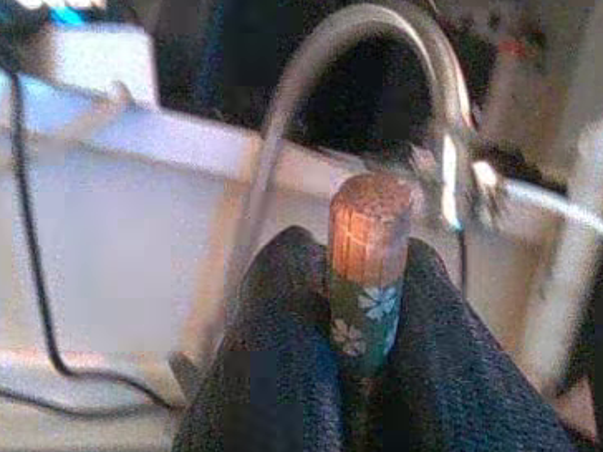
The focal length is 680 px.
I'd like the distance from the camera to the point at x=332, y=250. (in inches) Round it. 3
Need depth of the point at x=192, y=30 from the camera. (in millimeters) 584
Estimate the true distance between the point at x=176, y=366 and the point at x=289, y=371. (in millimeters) 402
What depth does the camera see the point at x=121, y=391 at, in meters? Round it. 0.51
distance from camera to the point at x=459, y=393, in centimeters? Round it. 6
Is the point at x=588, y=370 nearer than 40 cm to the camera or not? no
